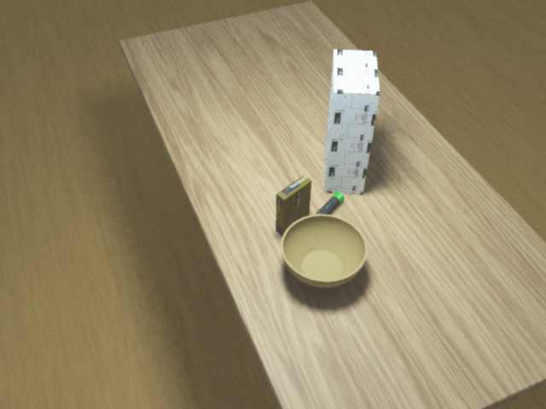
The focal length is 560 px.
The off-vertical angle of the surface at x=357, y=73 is 90°.
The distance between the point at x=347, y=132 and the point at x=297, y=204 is 16.2 cm.
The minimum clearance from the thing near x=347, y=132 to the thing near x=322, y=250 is 11.6 cm.
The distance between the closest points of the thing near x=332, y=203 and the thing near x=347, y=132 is 1.0 cm.
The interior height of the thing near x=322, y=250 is 5.7 cm.
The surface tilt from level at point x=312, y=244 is 41°.
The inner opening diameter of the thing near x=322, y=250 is 14.3 cm.
